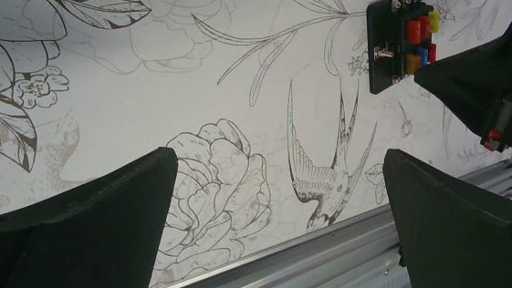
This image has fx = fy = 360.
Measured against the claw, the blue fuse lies right.
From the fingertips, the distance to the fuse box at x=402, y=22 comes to 0.212 metres.
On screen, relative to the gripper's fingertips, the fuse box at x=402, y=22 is higher.
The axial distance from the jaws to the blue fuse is 0.169 metres.
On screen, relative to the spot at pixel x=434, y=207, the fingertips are higher.
